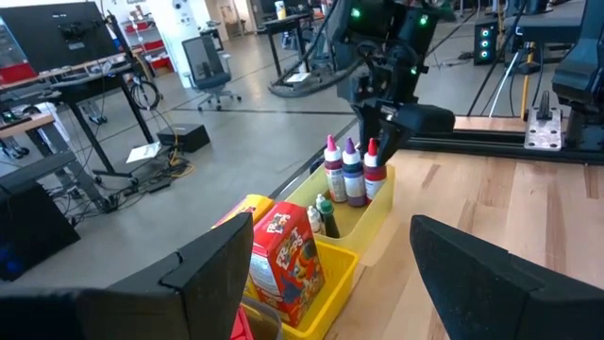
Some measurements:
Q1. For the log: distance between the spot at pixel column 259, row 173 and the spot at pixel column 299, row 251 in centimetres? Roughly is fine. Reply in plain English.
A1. Straight line: 224cm.

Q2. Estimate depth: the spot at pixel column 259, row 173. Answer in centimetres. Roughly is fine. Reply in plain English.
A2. It's about 254cm away.

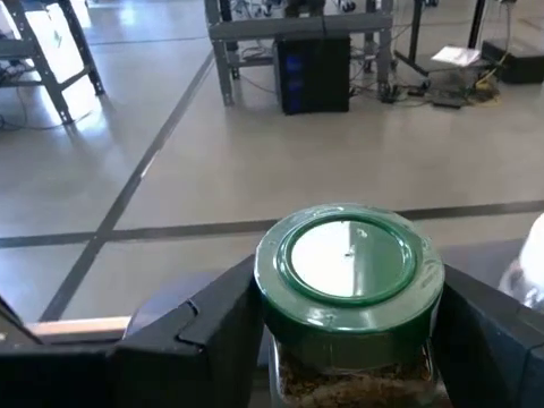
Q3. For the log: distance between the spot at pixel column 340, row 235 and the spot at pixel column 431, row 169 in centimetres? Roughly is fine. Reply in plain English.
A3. Straight line: 193cm.

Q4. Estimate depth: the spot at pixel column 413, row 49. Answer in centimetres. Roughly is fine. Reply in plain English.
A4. It's about 273cm away.

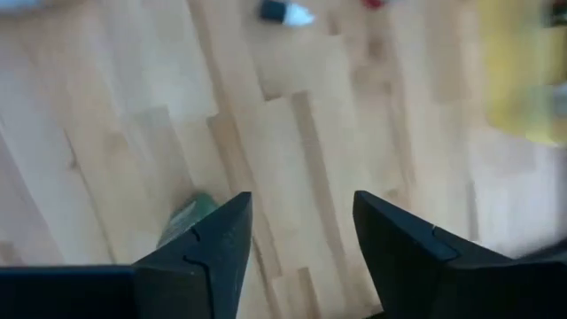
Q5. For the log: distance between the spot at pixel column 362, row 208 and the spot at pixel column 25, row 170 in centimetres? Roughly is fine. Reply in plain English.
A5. Straight line: 29cm.

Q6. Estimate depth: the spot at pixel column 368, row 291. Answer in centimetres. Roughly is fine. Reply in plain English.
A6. It's about 34cm away.

